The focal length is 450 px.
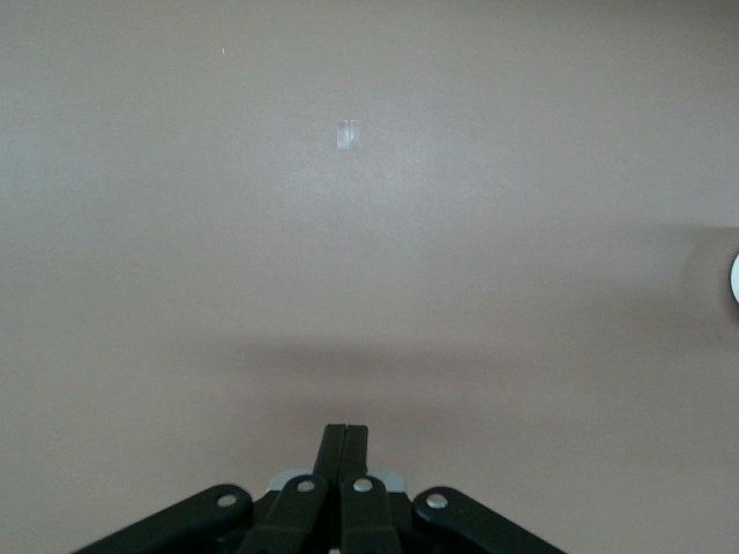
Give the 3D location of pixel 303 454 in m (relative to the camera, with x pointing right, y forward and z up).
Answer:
(-0.080, 0.513, -0.198)

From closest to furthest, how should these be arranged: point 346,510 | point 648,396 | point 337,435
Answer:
point 346,510
point 337,435
point 648,396

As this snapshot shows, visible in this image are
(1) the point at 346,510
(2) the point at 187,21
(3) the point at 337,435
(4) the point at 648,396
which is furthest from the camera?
(4) the point at 648,396

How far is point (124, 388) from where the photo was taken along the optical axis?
506 mm

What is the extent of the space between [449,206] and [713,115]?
295 mm

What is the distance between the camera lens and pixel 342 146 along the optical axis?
1.571 ft

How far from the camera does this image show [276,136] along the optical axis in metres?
0.478

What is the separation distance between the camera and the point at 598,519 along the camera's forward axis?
51.8 centimetres

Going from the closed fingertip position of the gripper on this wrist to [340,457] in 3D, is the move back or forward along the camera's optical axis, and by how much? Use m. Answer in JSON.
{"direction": "back", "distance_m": 0.030}

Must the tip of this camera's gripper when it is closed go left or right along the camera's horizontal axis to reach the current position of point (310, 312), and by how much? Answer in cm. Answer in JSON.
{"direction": "left", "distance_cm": 5.9}

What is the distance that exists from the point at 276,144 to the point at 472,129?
0.691 ft

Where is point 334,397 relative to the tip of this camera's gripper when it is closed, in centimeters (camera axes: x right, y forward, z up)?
(-3.4, 34.2, -6.9)

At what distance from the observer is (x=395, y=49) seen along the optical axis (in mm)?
468

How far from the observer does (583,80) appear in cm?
47.0

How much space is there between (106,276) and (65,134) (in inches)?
6.23

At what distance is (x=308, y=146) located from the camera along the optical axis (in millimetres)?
479

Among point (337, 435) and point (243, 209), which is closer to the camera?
point (337, 435)

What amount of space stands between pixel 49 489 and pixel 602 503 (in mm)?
645

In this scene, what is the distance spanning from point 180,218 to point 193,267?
2.14 inches

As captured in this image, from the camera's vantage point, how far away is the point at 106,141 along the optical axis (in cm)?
47.9

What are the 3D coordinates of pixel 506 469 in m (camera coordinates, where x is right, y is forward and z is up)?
(0.154, 0.513, -0.216)

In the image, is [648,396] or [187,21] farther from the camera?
[648,396]

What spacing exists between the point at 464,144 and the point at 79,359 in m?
0.492

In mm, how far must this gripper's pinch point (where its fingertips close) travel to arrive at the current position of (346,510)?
59

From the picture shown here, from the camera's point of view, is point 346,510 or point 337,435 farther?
point 337,435

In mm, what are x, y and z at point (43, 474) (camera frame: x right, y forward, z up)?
(-384, 517, -225)

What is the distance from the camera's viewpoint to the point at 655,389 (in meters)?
0.503
